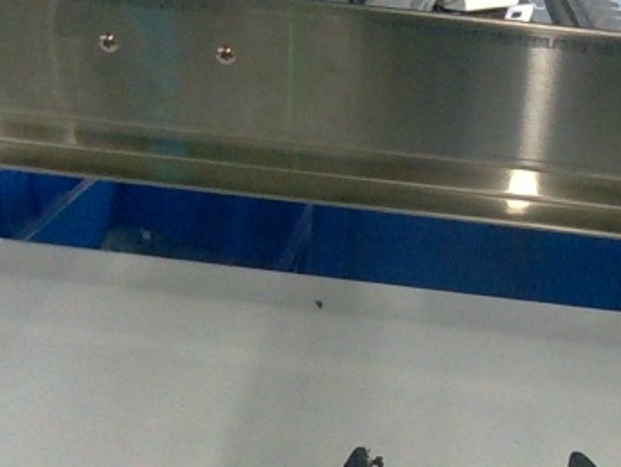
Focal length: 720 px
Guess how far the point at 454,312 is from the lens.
The camera is 430 millimetres from the point at 454,312.

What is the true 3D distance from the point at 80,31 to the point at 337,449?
They're about 232 millimetres apart.

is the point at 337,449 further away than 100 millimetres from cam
yes

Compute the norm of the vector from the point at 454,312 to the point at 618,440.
It comes to 121 millimetres.

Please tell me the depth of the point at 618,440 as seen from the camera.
Approximately 353 millimetres.

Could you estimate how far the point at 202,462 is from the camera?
That's 348 millimetres.

